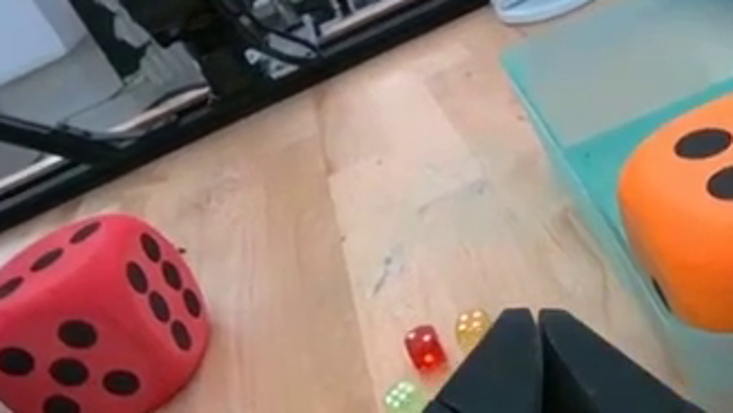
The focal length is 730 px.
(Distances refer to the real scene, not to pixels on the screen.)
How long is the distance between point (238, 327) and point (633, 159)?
0.884 feet

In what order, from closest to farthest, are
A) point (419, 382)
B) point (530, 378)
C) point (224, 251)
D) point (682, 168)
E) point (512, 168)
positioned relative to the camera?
point (530, 378) → point (682, 168) → point (419, 382) → point (512, 168) → point (224, 251)

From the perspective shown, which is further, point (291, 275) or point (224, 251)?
point (224, 251)

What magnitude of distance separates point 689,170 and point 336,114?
452 millimetres

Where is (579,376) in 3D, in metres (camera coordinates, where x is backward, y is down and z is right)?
(-0.081, 0.019, 0.024)

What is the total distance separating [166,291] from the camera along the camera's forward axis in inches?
15.91

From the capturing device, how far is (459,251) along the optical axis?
15.86 inches

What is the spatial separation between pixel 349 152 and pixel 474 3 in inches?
9.88

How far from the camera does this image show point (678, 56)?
39.5 cm

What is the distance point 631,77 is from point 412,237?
0.501 ft

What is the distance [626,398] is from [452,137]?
45.1 cm

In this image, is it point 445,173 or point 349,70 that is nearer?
point 445,173

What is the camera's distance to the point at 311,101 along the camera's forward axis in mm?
700

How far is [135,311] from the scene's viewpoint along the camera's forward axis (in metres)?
0.373

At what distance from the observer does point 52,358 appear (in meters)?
0.371

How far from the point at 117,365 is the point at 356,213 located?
0.571 ft

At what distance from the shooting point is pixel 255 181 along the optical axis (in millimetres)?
600

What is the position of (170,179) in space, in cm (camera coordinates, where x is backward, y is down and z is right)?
(-68.6, -2.3, -16.9)

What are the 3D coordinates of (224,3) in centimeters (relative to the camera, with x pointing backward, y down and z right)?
(-67.3, -17.6, -12.0)

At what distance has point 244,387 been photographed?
0.389 meters

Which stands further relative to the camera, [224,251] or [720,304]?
[224,251]

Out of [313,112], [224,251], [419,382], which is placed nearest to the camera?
[419,382]

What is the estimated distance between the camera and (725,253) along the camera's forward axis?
188 mm
